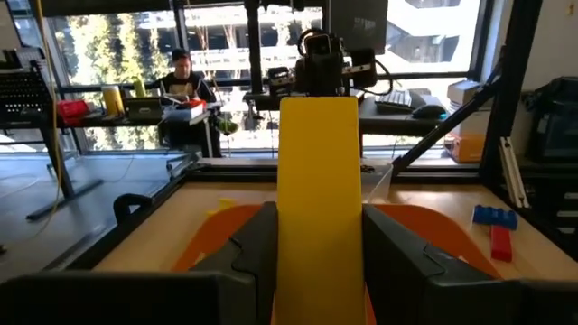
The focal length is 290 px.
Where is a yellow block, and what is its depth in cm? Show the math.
Position in the image: (320, 263)
Opposite edges: (278, 211), (360, 211)
Size in pixels = 360 - 278 = 82 px
Physical size: about 2.7 cm
Distance from the camera = focal length * physical size / size in pixels = 290 * 2.7 / 82 = 9.5 cm
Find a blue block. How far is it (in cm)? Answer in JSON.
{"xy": [490, 216], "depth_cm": 51.2}
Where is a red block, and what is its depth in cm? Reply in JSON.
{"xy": [500, 233], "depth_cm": 47.5}
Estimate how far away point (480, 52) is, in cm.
320.6
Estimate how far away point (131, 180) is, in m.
3.09
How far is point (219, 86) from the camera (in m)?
3.48
